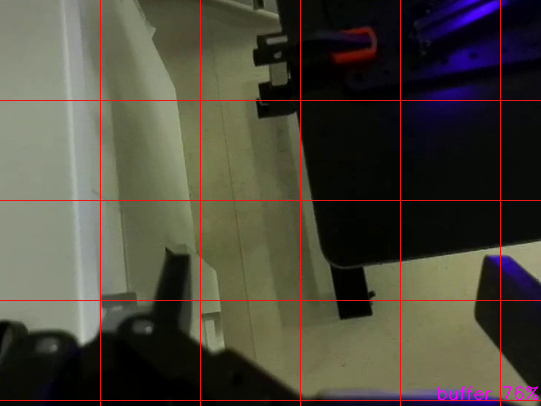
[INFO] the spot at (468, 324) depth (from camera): 127.5 cm.
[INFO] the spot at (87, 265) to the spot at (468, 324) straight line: 106.6 cm.
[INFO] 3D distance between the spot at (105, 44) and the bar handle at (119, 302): 34.9 cm.
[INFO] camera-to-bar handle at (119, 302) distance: 51.2 cm.
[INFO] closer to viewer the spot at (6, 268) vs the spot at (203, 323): The spot at (6, 268).
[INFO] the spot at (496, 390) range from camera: 123.8 cm.
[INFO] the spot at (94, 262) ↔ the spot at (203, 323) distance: 46.1 cm.
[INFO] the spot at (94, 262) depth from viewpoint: 45.4 cm.
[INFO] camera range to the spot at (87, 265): 43.3 cm.
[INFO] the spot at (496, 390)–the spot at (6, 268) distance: 115.7 cm.
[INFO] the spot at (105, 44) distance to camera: 67.7 cm.
